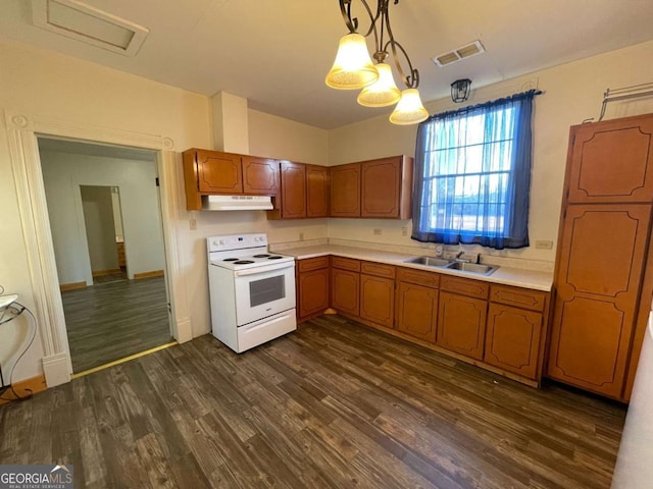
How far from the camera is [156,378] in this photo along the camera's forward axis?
2.41 metres

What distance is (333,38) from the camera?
6.46 ft

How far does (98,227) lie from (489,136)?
7812mm

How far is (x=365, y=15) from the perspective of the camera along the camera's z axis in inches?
68.6

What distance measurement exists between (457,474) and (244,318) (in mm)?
2117

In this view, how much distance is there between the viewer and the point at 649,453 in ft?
2.53

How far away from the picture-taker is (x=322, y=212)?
3961mm

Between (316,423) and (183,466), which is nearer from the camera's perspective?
(183,466)

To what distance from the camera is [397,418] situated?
6.40 feet

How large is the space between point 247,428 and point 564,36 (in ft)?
11.9

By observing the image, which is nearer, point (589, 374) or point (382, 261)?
point (589, 374)

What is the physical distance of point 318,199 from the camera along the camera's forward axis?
389 cm

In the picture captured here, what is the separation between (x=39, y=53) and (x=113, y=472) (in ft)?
9.93

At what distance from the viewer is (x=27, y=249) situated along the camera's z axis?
2.12 m

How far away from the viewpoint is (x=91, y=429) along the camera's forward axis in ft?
6.09

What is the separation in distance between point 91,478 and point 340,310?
269cm

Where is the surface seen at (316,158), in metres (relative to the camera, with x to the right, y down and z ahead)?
(-0.16, -1.38, 4.28)

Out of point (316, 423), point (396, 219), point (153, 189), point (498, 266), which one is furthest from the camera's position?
point (153, 189)

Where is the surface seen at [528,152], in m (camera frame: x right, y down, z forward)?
(1.89, -0.86, 2.50)

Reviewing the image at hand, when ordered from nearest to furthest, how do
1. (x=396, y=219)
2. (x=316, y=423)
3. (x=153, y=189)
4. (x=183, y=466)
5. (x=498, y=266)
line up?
(x=183, y=466)
(x=316, y=423)
(x=498, y=266)
(x=396, y=219)
(x=153, y=189)

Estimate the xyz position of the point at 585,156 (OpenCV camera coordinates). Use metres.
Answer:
(1.88, -0.64, 1.95)

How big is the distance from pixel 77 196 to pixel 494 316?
23.2ft

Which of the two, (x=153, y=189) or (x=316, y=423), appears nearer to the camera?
(x=316, y=423)
